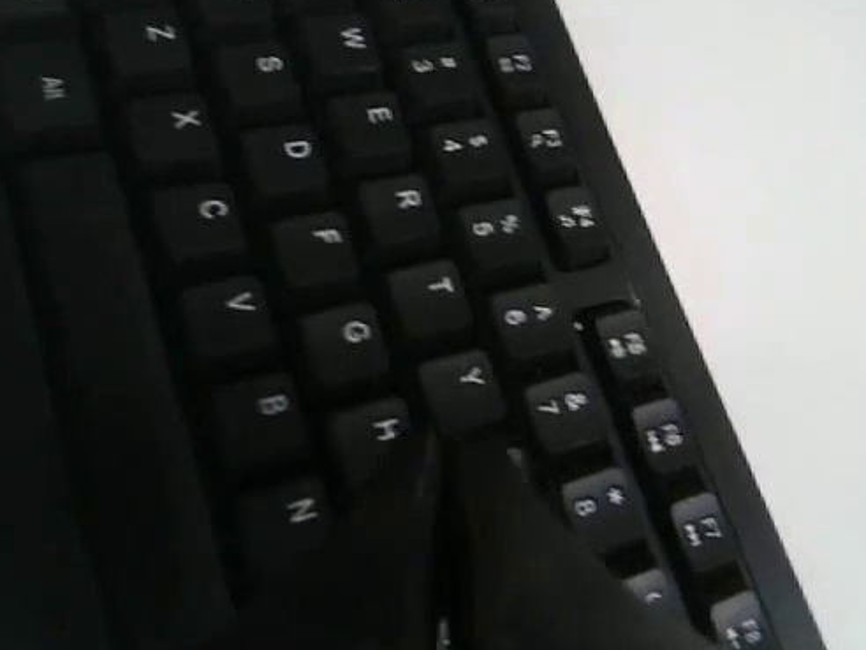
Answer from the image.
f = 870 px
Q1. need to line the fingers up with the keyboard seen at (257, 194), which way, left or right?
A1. left

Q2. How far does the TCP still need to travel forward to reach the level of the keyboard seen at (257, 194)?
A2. 6.2 cm

